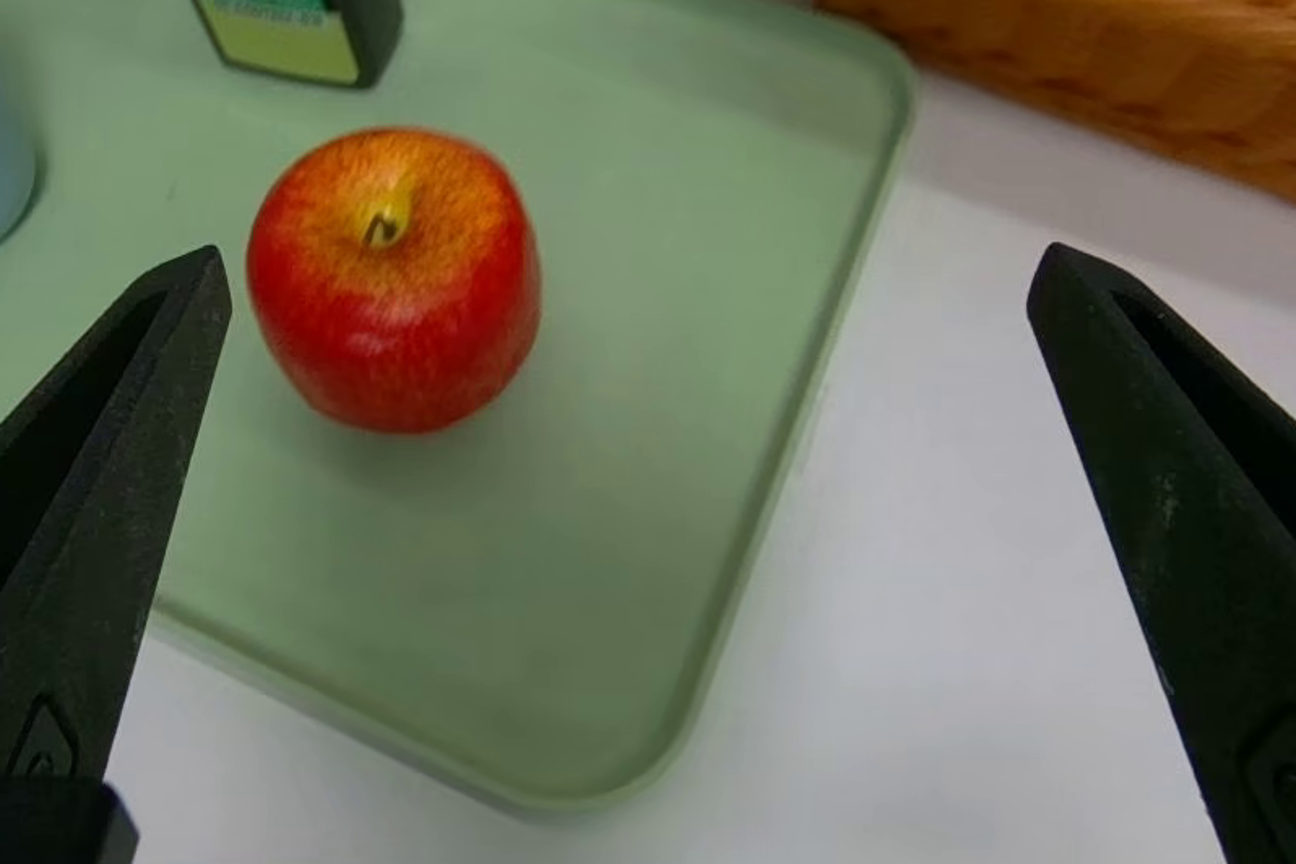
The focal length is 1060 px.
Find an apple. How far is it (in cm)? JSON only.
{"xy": [392, 259], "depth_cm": 25.3}
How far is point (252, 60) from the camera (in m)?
0.365
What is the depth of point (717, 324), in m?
0.315
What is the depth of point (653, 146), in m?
0.349
